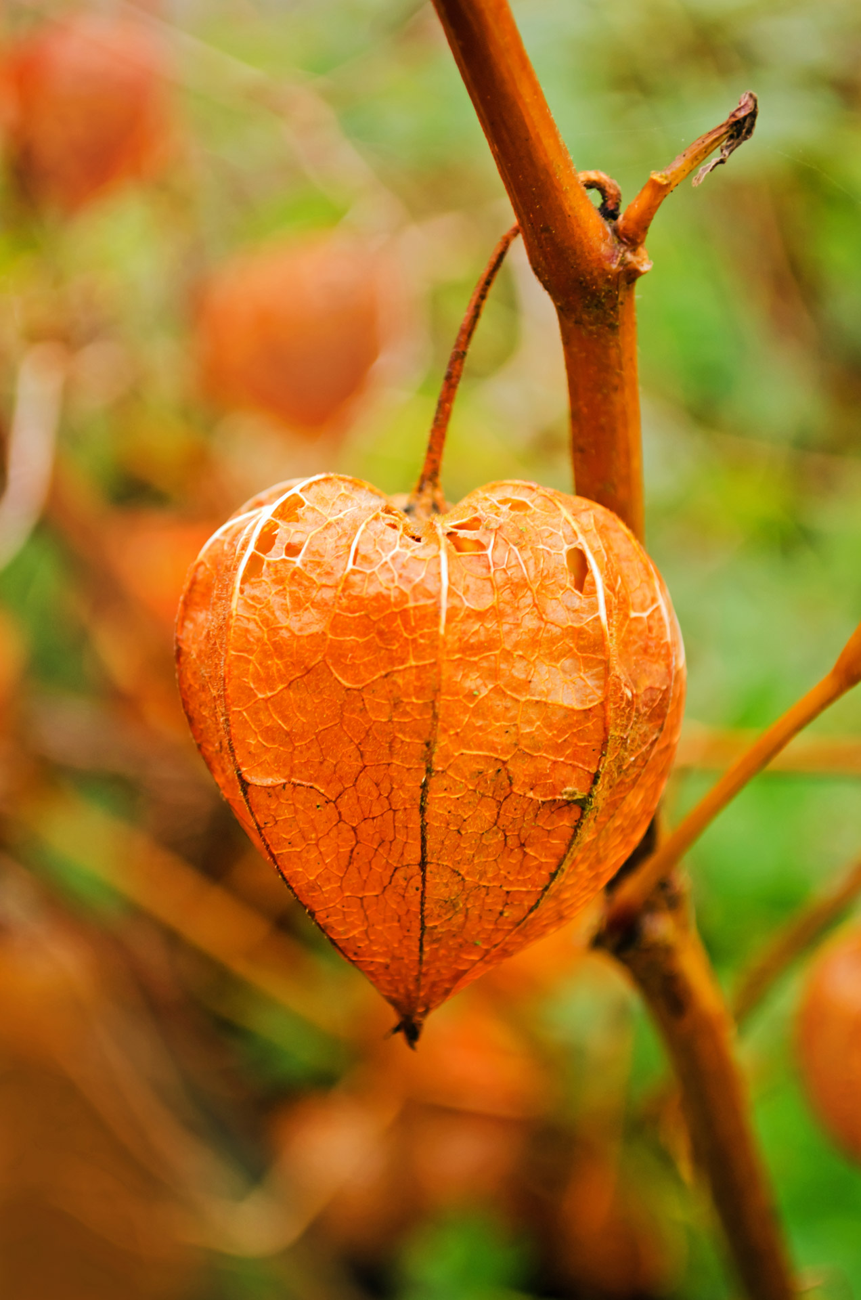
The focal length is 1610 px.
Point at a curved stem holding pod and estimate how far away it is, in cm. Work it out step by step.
Pixel: (449, 388)
Edges: (417, 515), (512, 227)
Size in the image = sqrt((512 - 417)**2 + (515 - 227)**2) = 303 px
True size ~ 2.8 cm
Distance = focal length * true size / size in the image = 1610 * 2.8 / 303 = 14.9 cm
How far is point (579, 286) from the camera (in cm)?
13.5
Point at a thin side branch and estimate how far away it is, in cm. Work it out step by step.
Pixel: (686, 166)
Edges: (618, 235), (756, 103)
Size in the image = sqrt((756 - 618)**2 + (235 - 103)**2) = 191 px
True size ~ 1.6 cm
Distance = focal length * true size / size in the image = 1610 * 1.6 / 191 = 13.5 cm
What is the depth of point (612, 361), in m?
0.140
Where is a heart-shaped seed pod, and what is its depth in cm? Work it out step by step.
Pixel: (430, 707)
Edges: (365, 487), (502, 955)
Size in the image = sqrt((502 - 365)**2 + (955 - 487)**2) = 488 px
True size ~ 4.2 cm
Distance = focal length * true size / size in the image = 1610 * 4.2 / 488 = 13.9 cm
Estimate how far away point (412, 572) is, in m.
0.140
